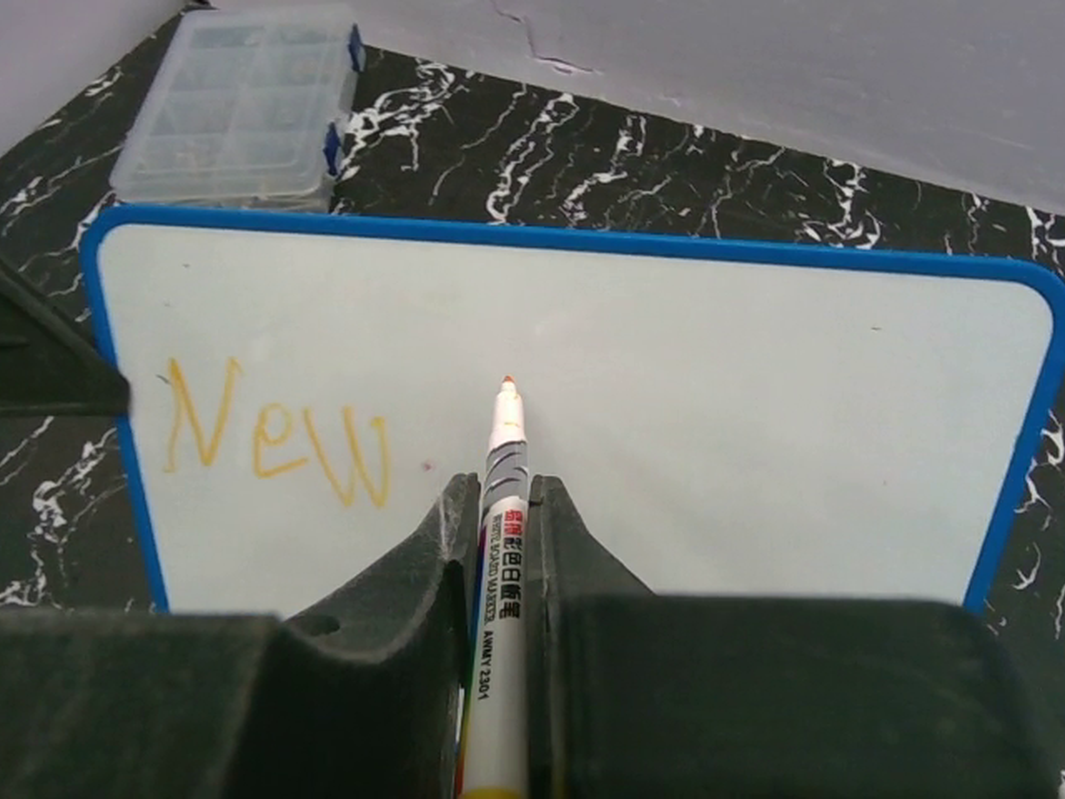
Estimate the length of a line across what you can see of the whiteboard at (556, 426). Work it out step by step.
Physical size ~ 29.1 cm
Edge pixels: (131, 407), (1034, 448)
Apparent size = sqrt((1034 - 131)**2 + (448 - 407)**2) = 904 px
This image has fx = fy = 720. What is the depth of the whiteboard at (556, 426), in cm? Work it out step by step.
Distance from the camera = focal length * physical size / apparent size = 720 * 29.1 / 904 = 23.2 cm
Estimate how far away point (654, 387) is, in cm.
22.6
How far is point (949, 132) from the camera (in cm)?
46.3
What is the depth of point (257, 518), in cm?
25.7
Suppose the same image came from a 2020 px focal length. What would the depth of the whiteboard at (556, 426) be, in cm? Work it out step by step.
Distance from the camera = focal length * physical size / apparent size = 2020 * 29.1 / 904 = 65.0 cm
